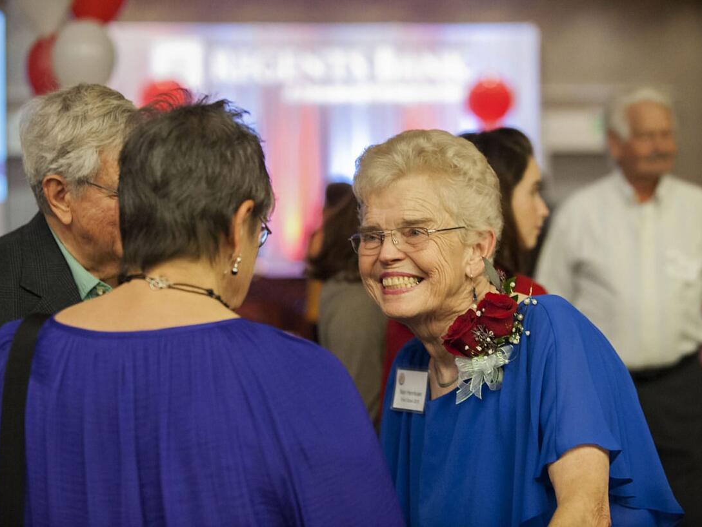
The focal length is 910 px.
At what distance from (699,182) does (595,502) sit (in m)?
8.58

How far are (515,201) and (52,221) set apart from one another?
142cm

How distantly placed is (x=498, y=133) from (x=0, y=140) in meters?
6.32

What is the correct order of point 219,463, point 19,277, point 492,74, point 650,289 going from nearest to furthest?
point 219,463 < point 19,277 < point 650,289 < point 492,74

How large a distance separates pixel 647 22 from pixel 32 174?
861 centimetres

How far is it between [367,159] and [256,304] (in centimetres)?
379

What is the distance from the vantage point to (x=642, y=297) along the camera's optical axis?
4018mm

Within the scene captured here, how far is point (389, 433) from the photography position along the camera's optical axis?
2.22 metres

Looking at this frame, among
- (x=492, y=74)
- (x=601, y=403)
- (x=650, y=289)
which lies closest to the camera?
(x=601, y=403)

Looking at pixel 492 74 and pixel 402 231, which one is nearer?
pixel 402 231

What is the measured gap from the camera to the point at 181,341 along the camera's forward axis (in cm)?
131

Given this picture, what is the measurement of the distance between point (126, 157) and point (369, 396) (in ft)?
6.35

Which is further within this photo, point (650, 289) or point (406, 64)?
point (406, 64)

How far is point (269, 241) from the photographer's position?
8.83 metres

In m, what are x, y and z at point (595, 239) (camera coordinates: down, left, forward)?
(-0.11, -1.10, 4.14)

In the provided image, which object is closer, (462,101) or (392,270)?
(392,270)

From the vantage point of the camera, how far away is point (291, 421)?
131 centimetres

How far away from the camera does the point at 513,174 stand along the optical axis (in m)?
2.88

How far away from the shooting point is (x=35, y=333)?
1383 millimetres

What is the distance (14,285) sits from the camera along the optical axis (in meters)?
2.10

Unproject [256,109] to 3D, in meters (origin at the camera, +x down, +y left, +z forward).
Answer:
(-1.49, 0.91, 8.82)

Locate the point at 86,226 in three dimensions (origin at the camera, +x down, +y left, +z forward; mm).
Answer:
(-86, 610, 2101)

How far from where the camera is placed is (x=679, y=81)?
9541 mm
